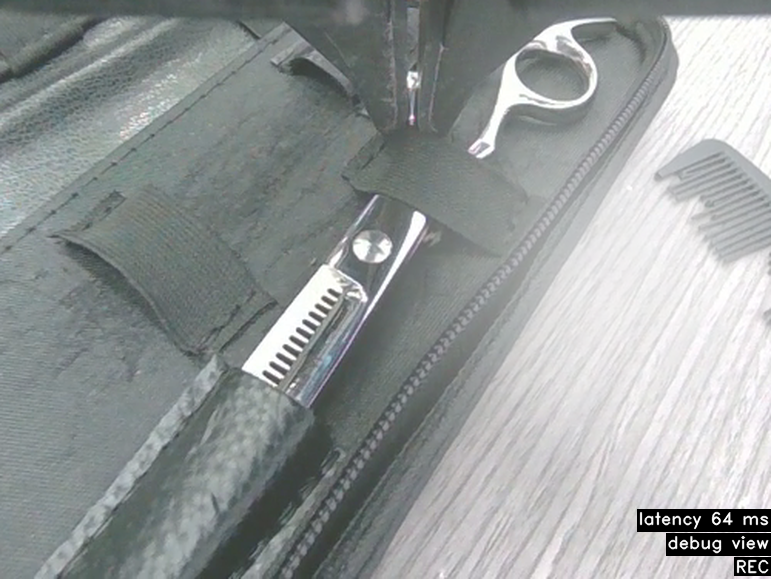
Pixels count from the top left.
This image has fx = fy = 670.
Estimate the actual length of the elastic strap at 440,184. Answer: 3.6 centimetres.
